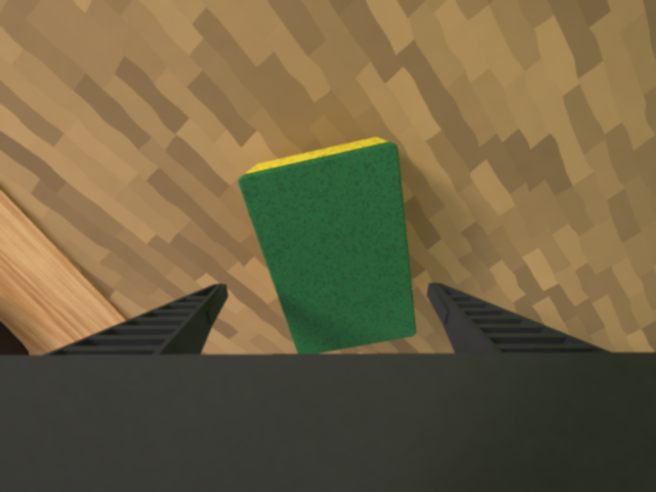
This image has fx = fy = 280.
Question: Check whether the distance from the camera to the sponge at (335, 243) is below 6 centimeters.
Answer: No.

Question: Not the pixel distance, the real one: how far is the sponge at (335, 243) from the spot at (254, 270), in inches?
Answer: Approx. 2.5 inches.

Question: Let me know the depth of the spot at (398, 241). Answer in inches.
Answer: Approx. 4.6 inches.

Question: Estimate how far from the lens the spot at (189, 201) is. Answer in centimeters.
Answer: Approx. 14.2 centimeters.

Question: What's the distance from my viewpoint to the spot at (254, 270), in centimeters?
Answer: Approx. 15.9 centimeters.

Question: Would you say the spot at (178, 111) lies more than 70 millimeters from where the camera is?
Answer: Yes.

